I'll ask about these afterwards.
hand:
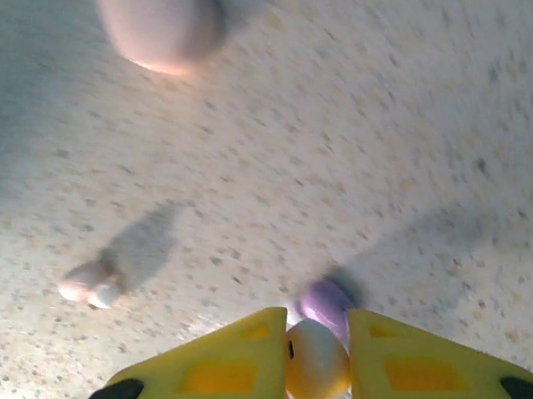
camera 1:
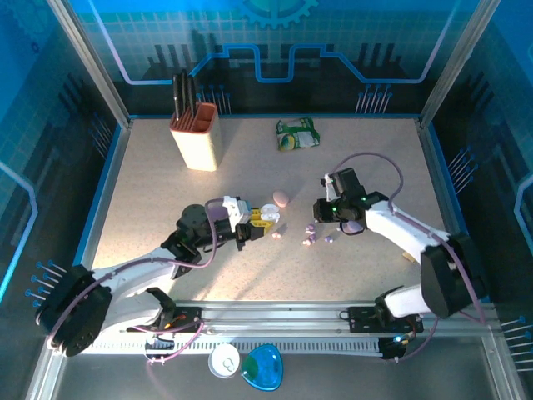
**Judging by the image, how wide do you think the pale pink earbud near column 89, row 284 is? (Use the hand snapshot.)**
About 0.025 m.

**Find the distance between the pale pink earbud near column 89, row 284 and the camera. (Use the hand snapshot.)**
The camera is 0.192 m from the pale pink earbud near column 89, row 284.

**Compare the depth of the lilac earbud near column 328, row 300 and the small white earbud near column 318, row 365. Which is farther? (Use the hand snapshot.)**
The lilac earbud lies farther out.

